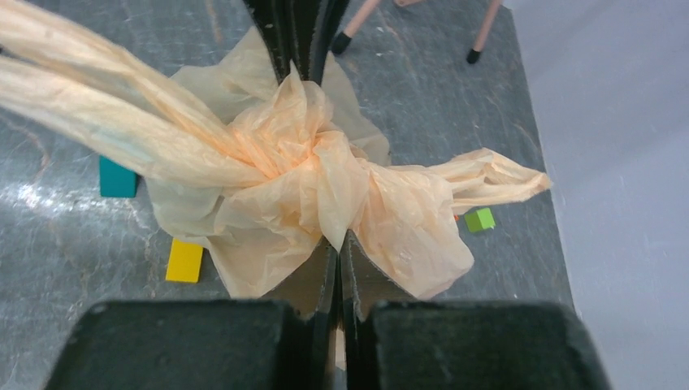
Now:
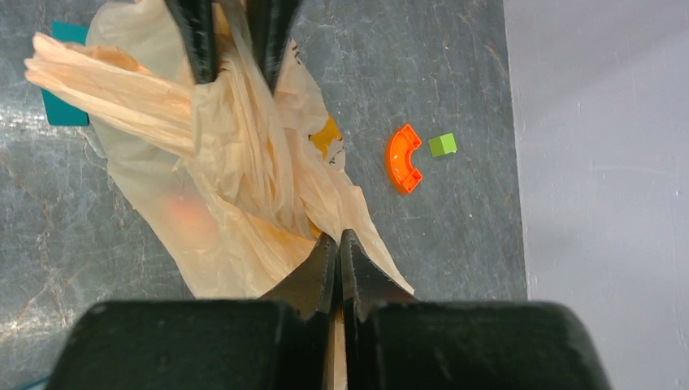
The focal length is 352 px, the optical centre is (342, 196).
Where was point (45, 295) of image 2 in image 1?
hidden
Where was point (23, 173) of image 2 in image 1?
[69, 241]
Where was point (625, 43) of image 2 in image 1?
[661, 118]
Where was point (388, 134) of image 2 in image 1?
hidden
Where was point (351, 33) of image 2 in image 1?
[384, 114]
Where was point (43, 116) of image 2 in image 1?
[96, 188]
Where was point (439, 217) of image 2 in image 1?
[481, 297]
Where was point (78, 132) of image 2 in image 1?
[125, 202]
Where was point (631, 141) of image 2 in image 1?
out of view
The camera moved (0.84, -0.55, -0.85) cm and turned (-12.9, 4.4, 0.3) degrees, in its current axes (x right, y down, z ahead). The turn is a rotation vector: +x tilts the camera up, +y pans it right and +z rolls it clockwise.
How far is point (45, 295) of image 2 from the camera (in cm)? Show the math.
Same point in image 1: hidden, so can't triangulate
Depth by eye ≈ 26.4 cm
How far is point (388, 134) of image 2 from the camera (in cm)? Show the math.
Same point in image 1: hidden, so can't triangulate
Depth by eye ≈ 45.0 cm
